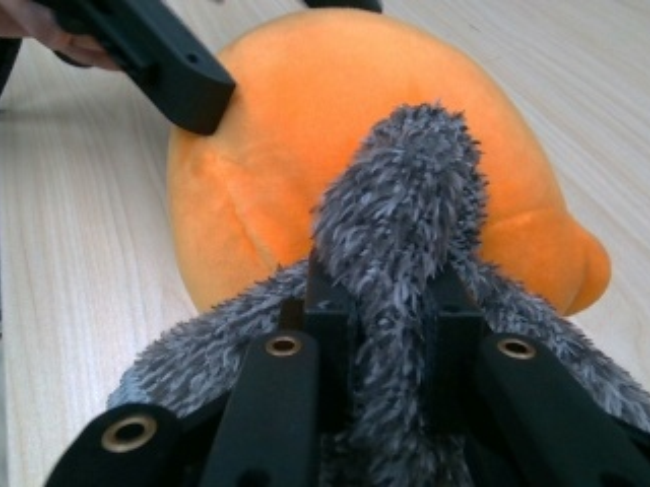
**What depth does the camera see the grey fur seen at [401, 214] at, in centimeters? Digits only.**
8.1

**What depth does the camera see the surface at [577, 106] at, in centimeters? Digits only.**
28.6

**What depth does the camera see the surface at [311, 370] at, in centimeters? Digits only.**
6.2

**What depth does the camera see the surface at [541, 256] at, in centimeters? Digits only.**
11.4

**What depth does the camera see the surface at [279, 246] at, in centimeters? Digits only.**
11.2

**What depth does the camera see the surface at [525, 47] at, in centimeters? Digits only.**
32.8

